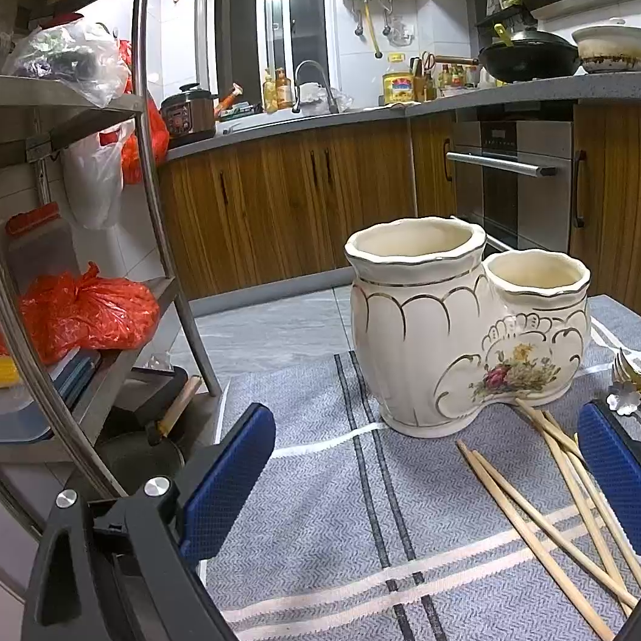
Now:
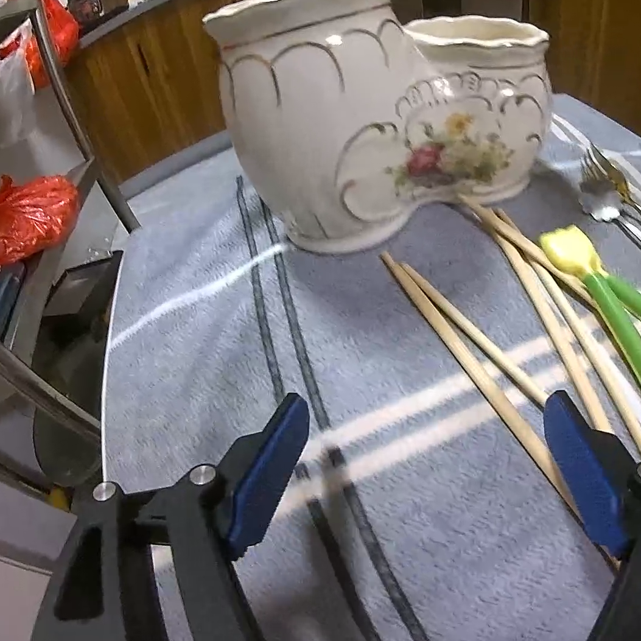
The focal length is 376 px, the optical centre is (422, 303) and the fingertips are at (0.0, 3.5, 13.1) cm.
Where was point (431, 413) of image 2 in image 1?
[489, 553]
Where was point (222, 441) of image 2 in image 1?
[329, 560]
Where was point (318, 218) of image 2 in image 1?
[415, 414]
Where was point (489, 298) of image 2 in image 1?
[534, 478]
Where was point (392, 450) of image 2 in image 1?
[459, 576]
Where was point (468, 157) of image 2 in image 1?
[527, 374]
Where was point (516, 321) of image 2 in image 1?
[553, 495]
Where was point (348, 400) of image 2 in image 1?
[429, 542]
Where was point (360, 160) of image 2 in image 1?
[453, 379]
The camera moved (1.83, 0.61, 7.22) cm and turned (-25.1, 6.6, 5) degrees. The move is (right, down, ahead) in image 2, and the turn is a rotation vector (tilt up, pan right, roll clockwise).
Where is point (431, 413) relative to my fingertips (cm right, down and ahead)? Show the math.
In image 1: (489, 553)
Lens distortion: too large to triangulate
Estimated depth ≈ 13.9 cm
Right of the camera = (x - centre x) × depth / focal length = (431 - 422) × 13.9 / 376 = 0.3 cm
Down from the camera = (y - centre y) × depth / focal length = (413 - 303) × 13.9 / 376 = 4.1 cm
From the fingertips = (right, down, depth) - fingertips = (0.3, 4.1, 13.9) - (0.0, 3.5, 13.1) = (0.3, 0.6, 0.8) cm
Would closing now pinch that exact spot? maybe
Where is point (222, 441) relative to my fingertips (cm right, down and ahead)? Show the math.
In image 1: (329, 560)
Lens distortion: too large to triangulate
Estimated depth ≈ 13.2 cm
Right of the camera ≈ -8.3 cm
Down from the camera ≈ 5.7 cm
From the fingertips = (right, down, depth) - fingertips = (-8.3, 5.7, 13.2) - (0.0, 3.5, 13.1) = (-8.3, 2.2, 0.1) cm
Would closing now pinch that exact spot? no
